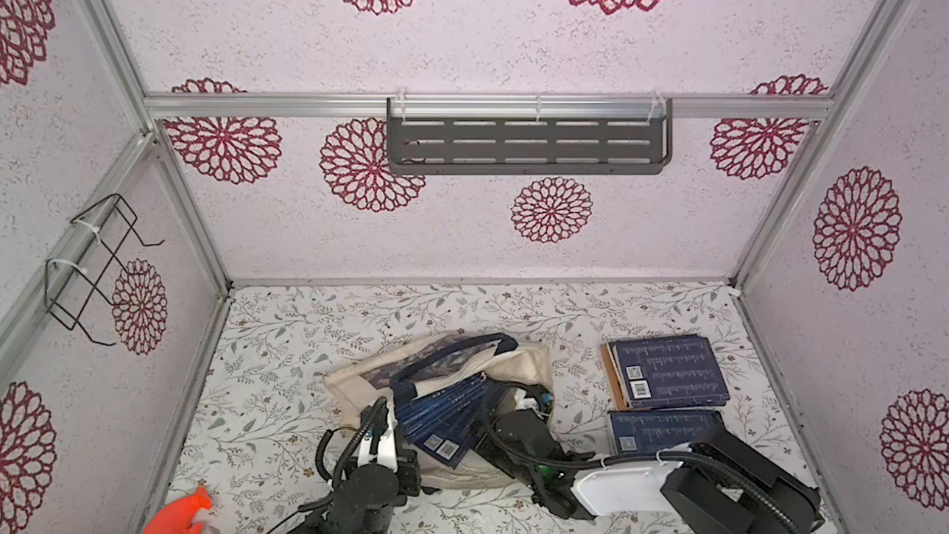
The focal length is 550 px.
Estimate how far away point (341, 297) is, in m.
1.21
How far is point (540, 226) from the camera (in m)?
1.18
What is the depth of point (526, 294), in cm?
121.7
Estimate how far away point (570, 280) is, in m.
1.25
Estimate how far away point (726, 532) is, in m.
0.49
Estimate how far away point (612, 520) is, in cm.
89.5
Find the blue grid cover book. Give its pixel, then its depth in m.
(682, 370), 1.014 m
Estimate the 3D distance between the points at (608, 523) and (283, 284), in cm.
84.0
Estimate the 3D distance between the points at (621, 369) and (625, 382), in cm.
2.8
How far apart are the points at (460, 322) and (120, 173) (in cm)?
66.1
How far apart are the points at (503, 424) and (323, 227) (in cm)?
64.5
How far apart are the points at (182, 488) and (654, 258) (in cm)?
106.3
